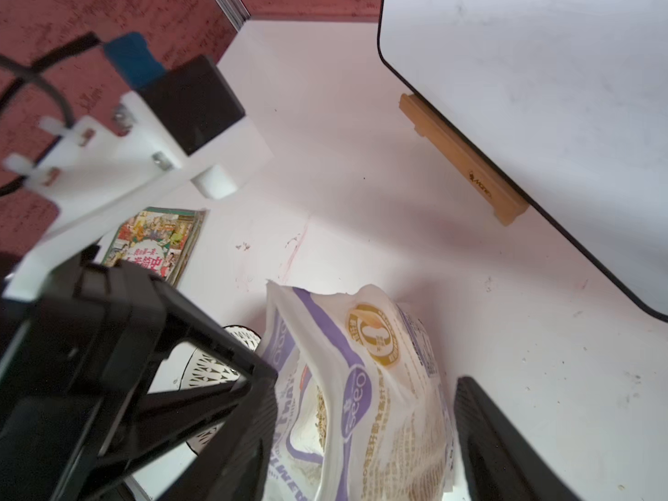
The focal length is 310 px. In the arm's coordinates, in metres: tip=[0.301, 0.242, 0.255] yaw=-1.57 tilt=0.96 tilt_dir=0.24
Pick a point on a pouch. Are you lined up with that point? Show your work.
Pouch: pixel (384, 347)
Where the gripper would land if lowered straight down: (422, 391)
Error right in the picture ~ -0.018 m
Error up in the picture ~ 0.022 m
Picture right, in the arm's axes = (cos(yaw), sin(yaw)) = (cos(-1.57), sin(-1.57)) = (0.001, -1.000)
Picture up, in the arm's axes = (-sin(yaw), cos(yaw)) = (1.000, 0.001)
Move = error right * picture right + error up * picture up = -0.018 * (0.001, -1.000) + 0.022 * (1.000, 0.001) = (0.022, 0.018) m
Goal = tip + move = (0.301, 0.242) + (0.022, 0.018) = (0.323, 0.260) m
Length of the move = sqrt(0.022**2 + 0.018**2) = 0.028 m
Lined up (within 0.02 m)? 0.028 >= 0.02, so no
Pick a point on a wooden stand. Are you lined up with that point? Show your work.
Wooden stand: pixel (459, 156)
Where the gripper would land if lowered straight down: (422, 391)
Error right in the picture ~ 0.046 m
Error up in the picture ~ 0.209 m
Picture right, in the arm's axes = (cos(yaw), sin(yaw)) = (cos(-1.57), sin(-1.57)) = (0.001, -1.000)
Picture up, in the arm's axes = (-sin(yaw), cos(yaw)) = (1.000, 0.001)
Move = error right * picture right + error up * picture up = 0.046 * (0.001, -1.000) + 0.209 * (1.000, 0.001) = (0.209, -0.046) m
Goal = tip + move = (0.301, 0.242) + (0.209, -0.046) = (0.510, 0.196) m
Length of the move = sqrt(0.209**2 + (-0.046)**2) = 0.214 m
Lined up (within 0.02 m)? 0.214 >= 0.02, so no
